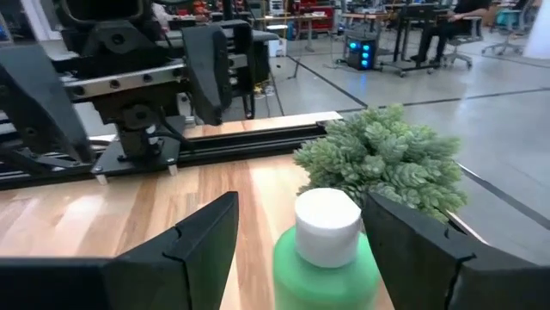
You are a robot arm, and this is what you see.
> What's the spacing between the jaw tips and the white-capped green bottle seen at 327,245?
Around 1.9 cm
